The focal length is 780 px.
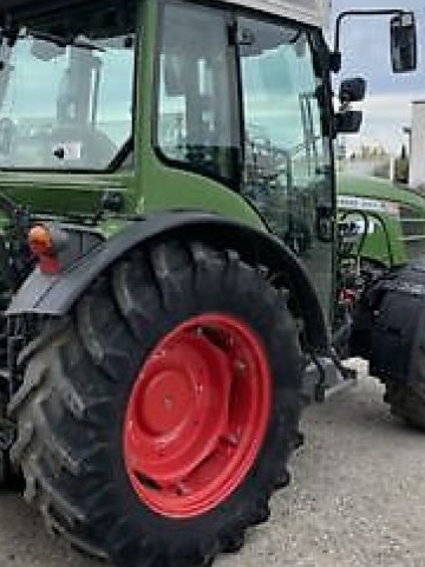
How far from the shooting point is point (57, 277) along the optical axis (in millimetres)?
2602

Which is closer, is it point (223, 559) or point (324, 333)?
point (223, 559)

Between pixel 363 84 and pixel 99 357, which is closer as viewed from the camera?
pixel 99 357

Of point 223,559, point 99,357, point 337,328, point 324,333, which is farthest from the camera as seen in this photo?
point 337,328

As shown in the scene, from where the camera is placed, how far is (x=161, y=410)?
3.10 meters

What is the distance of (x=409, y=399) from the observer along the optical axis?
4.33m

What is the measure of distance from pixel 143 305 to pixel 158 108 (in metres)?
0.79

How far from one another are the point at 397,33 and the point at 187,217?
1.72 meters

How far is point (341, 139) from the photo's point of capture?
13.8 feet

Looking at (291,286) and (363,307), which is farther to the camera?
(363,307)

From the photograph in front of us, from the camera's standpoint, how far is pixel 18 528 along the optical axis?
3305 millimetres

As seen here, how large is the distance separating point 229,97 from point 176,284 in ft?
3.21

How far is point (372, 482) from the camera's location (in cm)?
381

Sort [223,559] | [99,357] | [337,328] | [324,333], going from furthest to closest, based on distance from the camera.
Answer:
[337,328] > [324,333] > [223,559] > [99,357]

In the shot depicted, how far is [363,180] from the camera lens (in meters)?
4.91

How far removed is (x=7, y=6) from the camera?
329 centimetres

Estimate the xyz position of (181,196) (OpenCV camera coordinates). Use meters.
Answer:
(-0.12, -0.34, 3.07)

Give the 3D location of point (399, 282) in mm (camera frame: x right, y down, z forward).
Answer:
(1054, -3, 4425)

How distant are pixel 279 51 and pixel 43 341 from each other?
1834 mm

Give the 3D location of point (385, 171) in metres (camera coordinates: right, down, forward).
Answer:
(5.59, -3.61, 25.44)

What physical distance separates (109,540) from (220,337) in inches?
37.1

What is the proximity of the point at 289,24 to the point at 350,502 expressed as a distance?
7.37ft

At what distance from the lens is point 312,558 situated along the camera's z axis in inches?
122
